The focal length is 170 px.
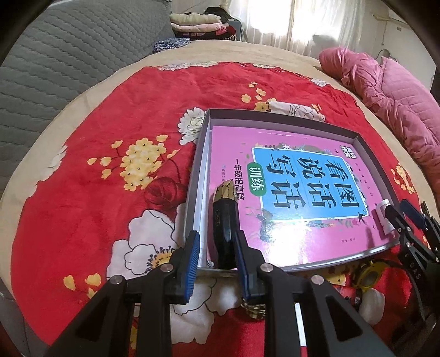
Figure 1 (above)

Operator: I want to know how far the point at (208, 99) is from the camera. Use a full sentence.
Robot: The point at (208, 99) is at a depth of 29.2 cm.
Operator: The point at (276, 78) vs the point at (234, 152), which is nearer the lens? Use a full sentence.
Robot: Of the point at (276, 78) and the point at (234, 152), the lower depth value goes to the point at (234, 152).
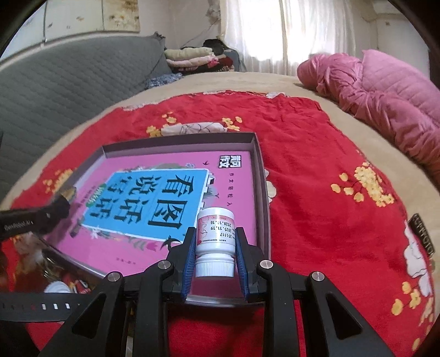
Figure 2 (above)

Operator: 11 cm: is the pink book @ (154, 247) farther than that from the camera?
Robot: yep
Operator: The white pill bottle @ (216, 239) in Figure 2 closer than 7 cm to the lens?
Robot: nope
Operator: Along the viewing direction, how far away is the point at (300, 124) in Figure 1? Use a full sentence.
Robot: The estimated depth of the point at (300, 124) in Figure 1 from the camera is 24.8 cm.
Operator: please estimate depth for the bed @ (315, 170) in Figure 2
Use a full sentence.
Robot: The bed @ (315, 170) in Figure 2 lies at roughly 21.7 cm from the camera.
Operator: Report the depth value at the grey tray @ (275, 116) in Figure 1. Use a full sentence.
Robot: The range from the camera to the grey tray @ (275, 116) in Figure 1 is 24.4 cm.
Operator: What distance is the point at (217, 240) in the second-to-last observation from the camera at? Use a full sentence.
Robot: The point at (217, 240) in the second-to-last observation sits 13.5 cm from the camera.
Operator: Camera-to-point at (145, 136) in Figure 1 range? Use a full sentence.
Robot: The point at (145, 136) in Figure 1 lies at roughly 23.3 cm from the camera.
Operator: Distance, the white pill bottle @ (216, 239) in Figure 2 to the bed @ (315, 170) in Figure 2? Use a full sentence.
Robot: The white pill bottle @ (216, 239) in Figure 2 and the bed @ (315, 170) in Figure 2 sit about 19.3 cm from each other.
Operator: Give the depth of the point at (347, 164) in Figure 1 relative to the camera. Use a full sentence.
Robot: The point at (347, 164) in Figure 1 has a depth from the camera of 22.2 cm.
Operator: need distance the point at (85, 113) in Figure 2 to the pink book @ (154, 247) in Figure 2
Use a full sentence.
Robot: The real-world distance between the point at (85, 113) in Figure 2 and the pink book @ (154, 247) in Figure 2 is approximately 95.5 cm.
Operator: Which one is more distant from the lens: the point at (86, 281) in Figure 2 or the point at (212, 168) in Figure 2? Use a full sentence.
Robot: When the point at (86, 281) in Figure 2 and the point at (212, 168) in Figure 2 are compared by camera distance, the farther is the point at (212, 168) in Figure 2.
